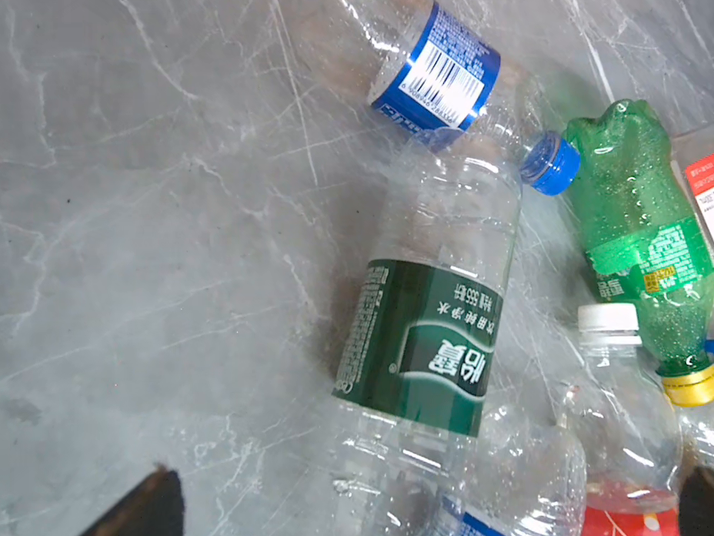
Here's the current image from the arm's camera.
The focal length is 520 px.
Which way, left or right, is the correct direction to pan the camera to centre the green bottle near x=638, y=224?
right
Where would you grab the green bottle near x=638, y=224, its left or right side, to pull it out toward the nearest side edge of the image?
right
